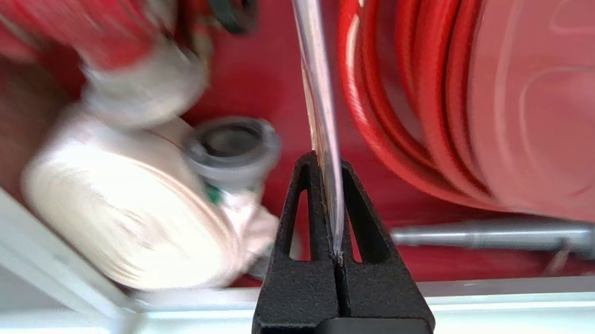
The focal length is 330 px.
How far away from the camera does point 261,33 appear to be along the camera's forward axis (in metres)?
0.358

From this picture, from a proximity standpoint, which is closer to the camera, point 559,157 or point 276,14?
point 559,157

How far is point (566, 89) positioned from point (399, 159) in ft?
0.462

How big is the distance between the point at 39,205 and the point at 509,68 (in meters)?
0.455

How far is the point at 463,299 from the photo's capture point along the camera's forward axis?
429mm

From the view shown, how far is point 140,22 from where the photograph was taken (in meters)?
0.223

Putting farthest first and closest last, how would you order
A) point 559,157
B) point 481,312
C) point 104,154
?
point 481,312, point 104,154, point 559,157

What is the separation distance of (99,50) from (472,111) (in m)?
0.278

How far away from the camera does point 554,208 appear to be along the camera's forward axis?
0.921 feet

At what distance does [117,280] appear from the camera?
0.466 m

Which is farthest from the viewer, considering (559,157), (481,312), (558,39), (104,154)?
(481,312)

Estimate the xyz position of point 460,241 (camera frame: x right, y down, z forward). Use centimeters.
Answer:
(24.3, 11.1, 48.9)

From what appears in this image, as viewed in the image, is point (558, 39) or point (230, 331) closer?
point (558, 39)

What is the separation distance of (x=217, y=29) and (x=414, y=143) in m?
0.242

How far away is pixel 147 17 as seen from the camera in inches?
8.80

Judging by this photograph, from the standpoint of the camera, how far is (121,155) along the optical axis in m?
0.323

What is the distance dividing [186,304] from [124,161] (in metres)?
0.249

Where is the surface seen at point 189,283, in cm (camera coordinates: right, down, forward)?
(-15.9, 17.1, 47.8)

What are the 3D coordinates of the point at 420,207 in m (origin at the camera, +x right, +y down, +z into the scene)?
(0.213, 0.070, 0.571)

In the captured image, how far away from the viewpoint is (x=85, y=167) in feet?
1.069

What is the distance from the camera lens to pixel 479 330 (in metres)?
0.415

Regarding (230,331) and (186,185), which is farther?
(230,331)

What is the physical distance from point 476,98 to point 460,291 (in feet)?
1.004
